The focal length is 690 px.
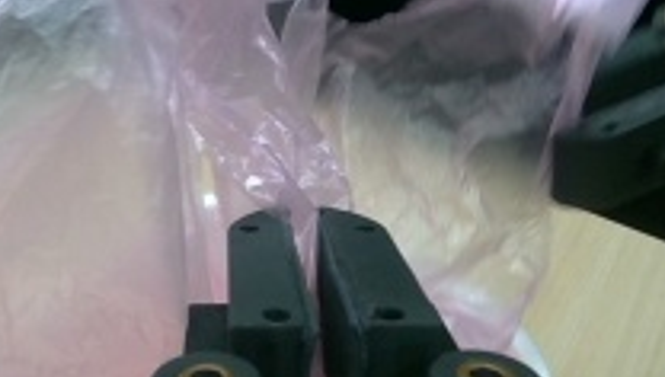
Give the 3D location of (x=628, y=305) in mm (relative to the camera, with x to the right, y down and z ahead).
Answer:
(177, 72, 443)

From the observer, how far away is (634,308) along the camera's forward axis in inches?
17.35

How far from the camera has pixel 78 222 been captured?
0.137 metres

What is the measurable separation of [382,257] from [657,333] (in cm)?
38.5

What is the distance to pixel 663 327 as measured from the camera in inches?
16.94

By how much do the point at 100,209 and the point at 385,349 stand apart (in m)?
0.078

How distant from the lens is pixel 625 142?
0.533 ft

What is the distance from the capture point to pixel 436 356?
77mm

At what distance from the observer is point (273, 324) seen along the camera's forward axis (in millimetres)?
76

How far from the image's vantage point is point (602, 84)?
0.183m

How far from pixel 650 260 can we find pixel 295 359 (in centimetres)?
45.6

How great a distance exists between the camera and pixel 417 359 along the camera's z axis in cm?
7.7

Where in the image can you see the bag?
[81,170]

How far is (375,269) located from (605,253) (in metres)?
0.429

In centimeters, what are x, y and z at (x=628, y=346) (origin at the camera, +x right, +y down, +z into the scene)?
(16.6, 9.1, 41.3)
